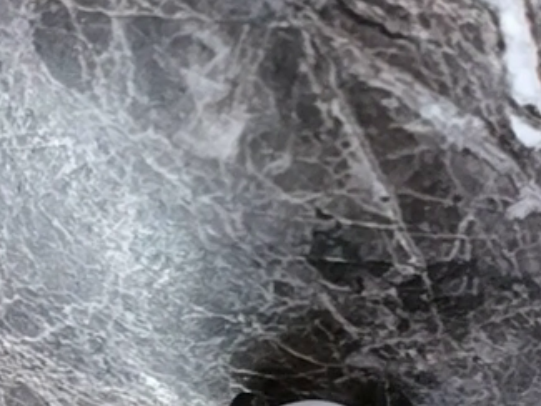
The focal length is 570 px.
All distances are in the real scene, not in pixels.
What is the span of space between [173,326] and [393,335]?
3.8cm

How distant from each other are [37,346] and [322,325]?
0.056 meters

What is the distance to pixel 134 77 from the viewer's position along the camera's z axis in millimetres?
85

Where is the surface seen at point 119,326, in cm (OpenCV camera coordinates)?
(-2.8, 2.3, 10.1)

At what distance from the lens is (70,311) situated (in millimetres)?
101

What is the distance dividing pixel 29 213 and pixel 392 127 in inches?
2.50

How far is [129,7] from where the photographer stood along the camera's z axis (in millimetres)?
81

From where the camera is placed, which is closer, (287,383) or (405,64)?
(405,64)

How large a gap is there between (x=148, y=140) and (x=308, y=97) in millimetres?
26

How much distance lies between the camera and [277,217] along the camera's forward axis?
3.52 inches

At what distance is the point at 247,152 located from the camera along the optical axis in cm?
8.7

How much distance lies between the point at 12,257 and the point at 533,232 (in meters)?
0.091

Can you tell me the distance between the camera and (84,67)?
85 millimetres

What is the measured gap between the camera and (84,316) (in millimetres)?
101

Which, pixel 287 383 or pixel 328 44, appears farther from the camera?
pixel 287 383

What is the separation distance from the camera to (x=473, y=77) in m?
0.078

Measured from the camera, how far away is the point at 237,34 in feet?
0.264

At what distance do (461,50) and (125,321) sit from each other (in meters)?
0.073

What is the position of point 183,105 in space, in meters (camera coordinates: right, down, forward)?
(-0.013, -0.015, 0.085)

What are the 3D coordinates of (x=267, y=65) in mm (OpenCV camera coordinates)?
(-1, -20, 82)
